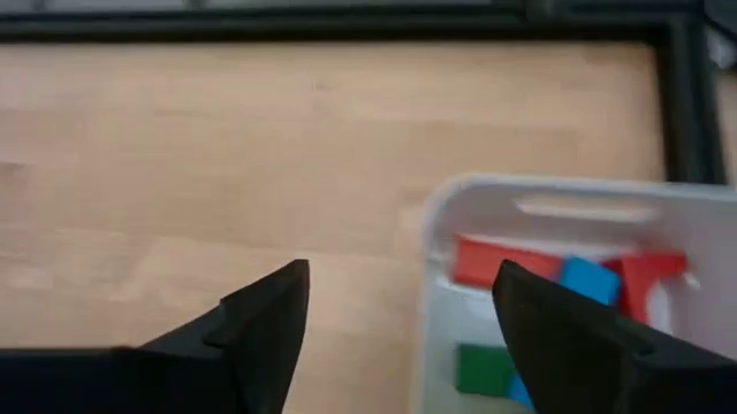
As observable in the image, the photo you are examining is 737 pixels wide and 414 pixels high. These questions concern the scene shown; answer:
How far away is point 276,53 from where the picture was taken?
28.5 cm

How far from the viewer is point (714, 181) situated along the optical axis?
0.20m

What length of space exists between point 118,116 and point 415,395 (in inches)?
11.85

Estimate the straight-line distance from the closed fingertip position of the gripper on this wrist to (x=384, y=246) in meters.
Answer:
0.12

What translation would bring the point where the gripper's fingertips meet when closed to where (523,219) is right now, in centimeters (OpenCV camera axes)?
(6.6, -1.3, 7.6)

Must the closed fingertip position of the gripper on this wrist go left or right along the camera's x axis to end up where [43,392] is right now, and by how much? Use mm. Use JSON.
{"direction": "left", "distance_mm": 41}

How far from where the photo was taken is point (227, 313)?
2.74 inches

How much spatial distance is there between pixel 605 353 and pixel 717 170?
20.4 cm

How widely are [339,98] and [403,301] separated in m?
0.15

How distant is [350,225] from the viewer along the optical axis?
240 mm

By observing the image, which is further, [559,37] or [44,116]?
[44,116]

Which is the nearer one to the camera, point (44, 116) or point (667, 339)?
point (667, 339)

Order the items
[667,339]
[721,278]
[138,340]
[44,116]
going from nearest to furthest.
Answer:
[667,339]
[721,278]
[138,340]
[44,116]

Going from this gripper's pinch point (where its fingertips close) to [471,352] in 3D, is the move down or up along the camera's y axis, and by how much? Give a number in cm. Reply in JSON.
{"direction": "down", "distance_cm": 5.8}

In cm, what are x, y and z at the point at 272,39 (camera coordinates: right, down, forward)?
(-7.6, -13.1, 28.7)

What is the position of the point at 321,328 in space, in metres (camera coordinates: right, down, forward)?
(-0.029, 0.073, 0.226)

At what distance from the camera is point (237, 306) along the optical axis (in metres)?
0.07

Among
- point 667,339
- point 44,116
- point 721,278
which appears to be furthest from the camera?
point 44,116

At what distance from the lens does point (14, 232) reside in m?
0.28

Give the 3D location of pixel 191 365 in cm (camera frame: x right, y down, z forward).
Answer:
(-2.3, 2.0, 4.7)

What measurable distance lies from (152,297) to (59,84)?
0.21 metres

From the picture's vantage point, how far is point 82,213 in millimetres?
275

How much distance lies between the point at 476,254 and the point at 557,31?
0.16m

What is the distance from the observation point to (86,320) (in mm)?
251

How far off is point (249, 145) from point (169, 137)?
0.07m

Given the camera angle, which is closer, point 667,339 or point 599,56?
point 667,339

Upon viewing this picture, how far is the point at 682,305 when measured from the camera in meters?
0.19
